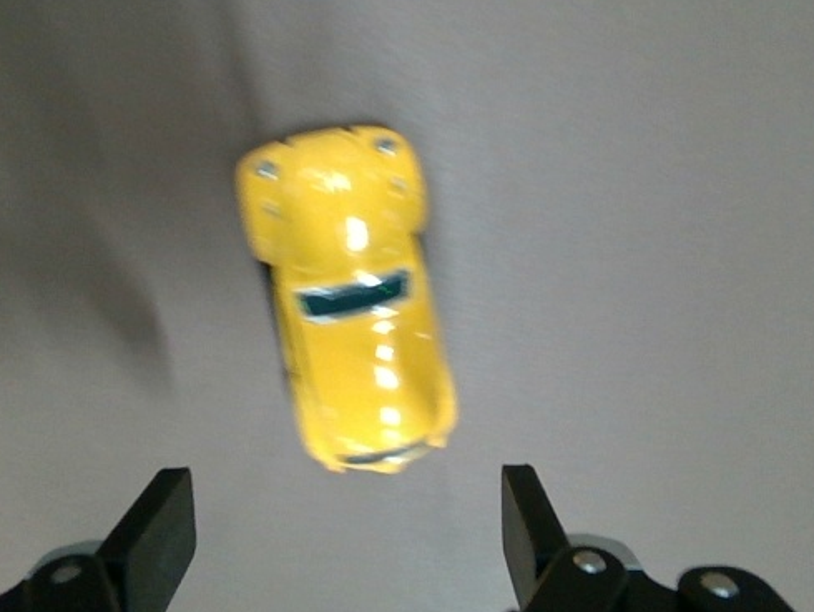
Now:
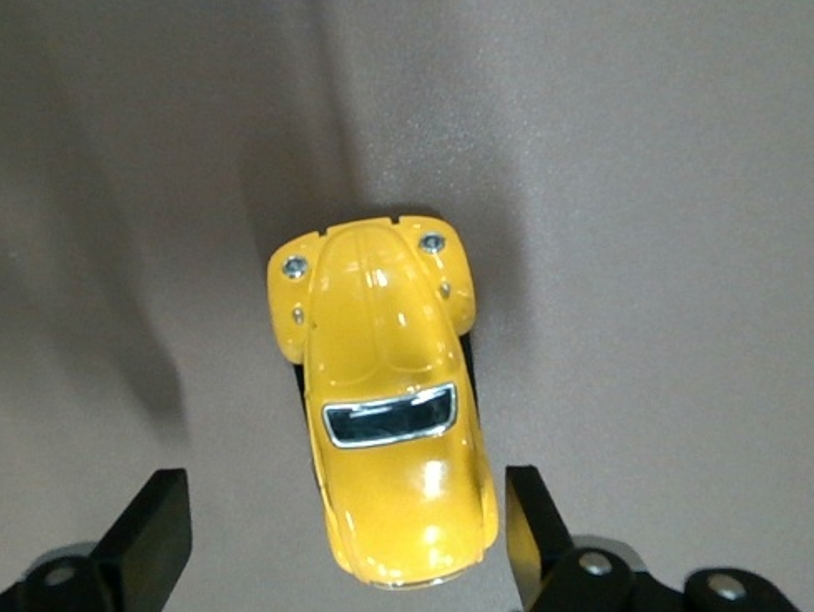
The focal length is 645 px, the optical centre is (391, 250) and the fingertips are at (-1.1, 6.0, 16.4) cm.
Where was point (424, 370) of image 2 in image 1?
[384, 255]
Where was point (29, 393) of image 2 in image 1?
[10, 352]
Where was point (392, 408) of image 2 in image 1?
[359, 292]
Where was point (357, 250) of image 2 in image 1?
[320, 152]
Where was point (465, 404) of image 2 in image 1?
[422, 289]
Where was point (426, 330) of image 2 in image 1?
[384, 219]
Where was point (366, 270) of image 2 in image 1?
[330, 168]
